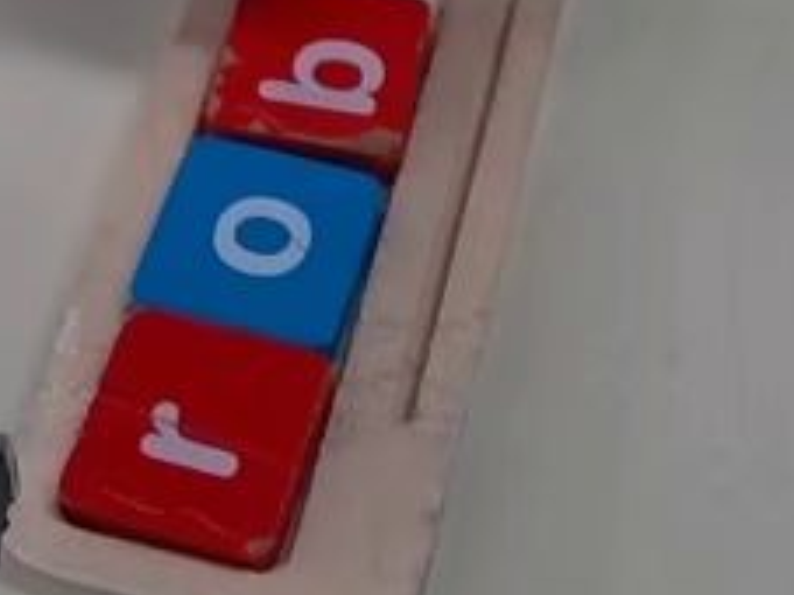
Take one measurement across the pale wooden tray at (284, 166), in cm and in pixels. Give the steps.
True size: about 6.0 cm
Endpoints: (133, 129), (510, 221)
Size in pixels = sqrt((510 - 133)^2 + (221 - 129)^2) = 388 px
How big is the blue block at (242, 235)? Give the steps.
True size: about 3.1 cm
Endpoints: (162, 214), (365, 268)
Size in pixels = sqrt((365 - 162)^2 + (268 - 214)^2) = 210 px
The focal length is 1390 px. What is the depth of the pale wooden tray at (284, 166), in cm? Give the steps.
Depth = focal length * true size / size in pixels = 1390 * 6.0 / 388 = 21.5 cm
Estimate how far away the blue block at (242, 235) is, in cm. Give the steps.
Depth = focal length * true size / size in pixels = 1390 * 3.1 / 210 = 20.5 cm
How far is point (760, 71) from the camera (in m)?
0.22
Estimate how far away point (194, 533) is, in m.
0.18
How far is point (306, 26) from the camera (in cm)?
21.8
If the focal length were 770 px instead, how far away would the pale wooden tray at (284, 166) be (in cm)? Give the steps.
Depth = focal length * true size / size in pixels = 770 * 6.0 / 388 = 11.9 cm
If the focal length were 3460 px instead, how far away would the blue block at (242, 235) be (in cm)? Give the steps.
Depth = focal length * true size / size in pixels = 3460 * 3.1 / 210 = 51.1 cm
